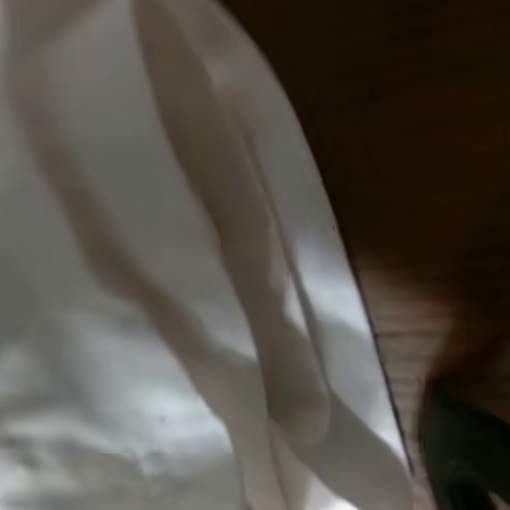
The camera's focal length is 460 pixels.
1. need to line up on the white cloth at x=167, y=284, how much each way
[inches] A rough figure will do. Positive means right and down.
(0, -1)
